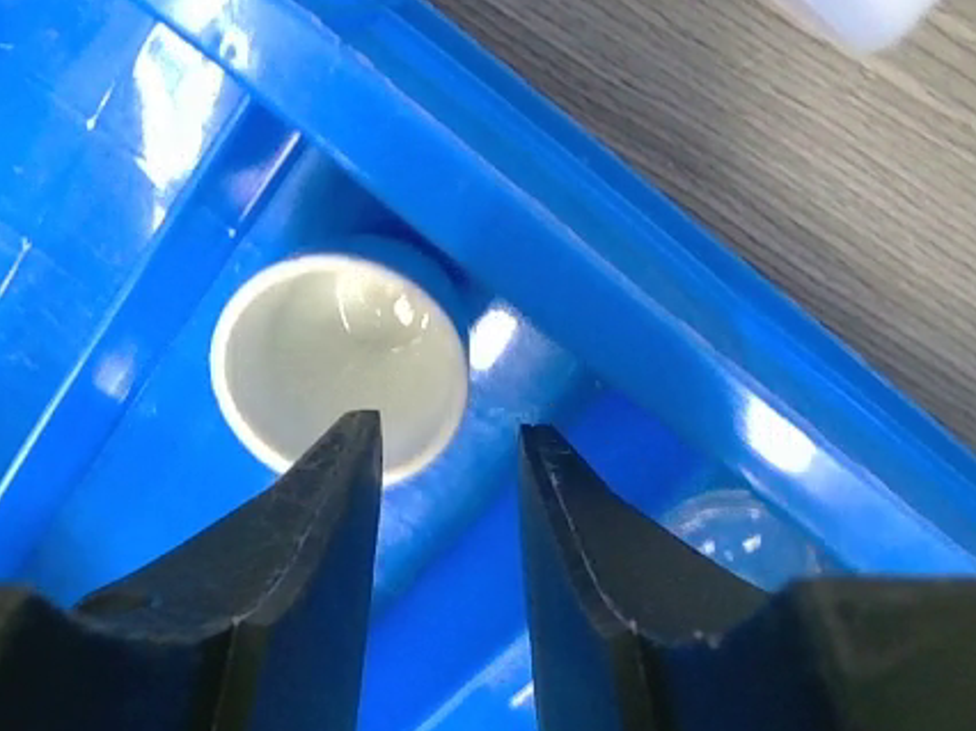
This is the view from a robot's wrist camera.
If the camera panned left, would the blue divided tray at (63, 72)'s distance from the centre of the view grow?
=> no
Ignoring the half of the frame that the part of the blue divided tray at (63, 72) is in, which half remains to look at, left or right?
=> right
